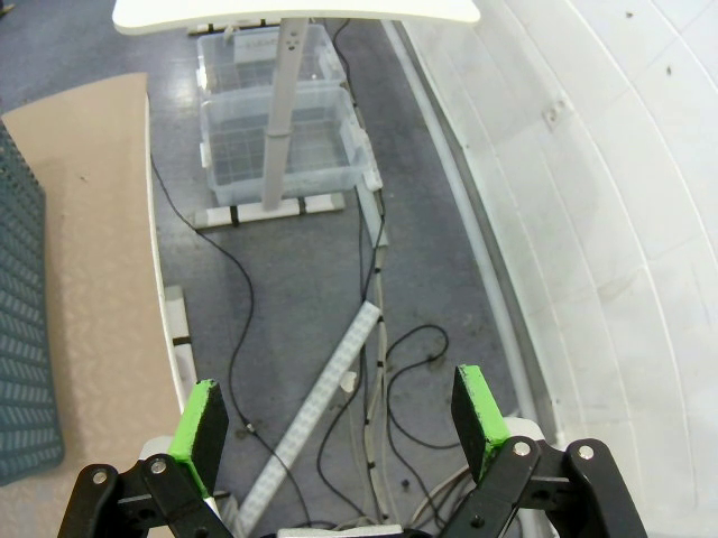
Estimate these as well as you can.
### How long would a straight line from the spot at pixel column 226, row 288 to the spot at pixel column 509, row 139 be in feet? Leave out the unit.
3.4

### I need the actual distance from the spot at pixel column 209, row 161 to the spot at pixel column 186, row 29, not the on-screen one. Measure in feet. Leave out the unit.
2.9

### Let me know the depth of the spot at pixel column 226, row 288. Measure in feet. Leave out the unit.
4.0

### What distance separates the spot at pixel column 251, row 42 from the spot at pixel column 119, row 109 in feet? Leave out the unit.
4.3

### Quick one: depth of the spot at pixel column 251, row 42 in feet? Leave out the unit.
4.7

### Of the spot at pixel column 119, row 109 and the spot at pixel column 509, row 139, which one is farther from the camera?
spot at pixel column 509, row 139

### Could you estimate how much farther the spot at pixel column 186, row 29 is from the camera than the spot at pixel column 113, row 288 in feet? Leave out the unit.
3.9

